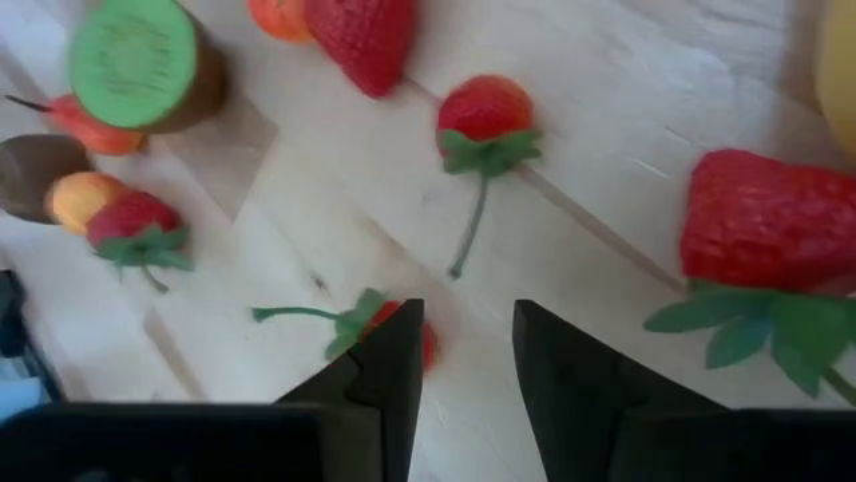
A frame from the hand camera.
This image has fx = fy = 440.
need to line up on the strawberry at (769, 220), how much each way
1.9 inches to the right, then 1.3 inches up
How far are the fingers' ends from the stalked red fruit at (484, 114)?
2.0 inches
Would a move to the left bring the gripper in line with the green stalk at (355, 322)? Reply YES or NO.
YES
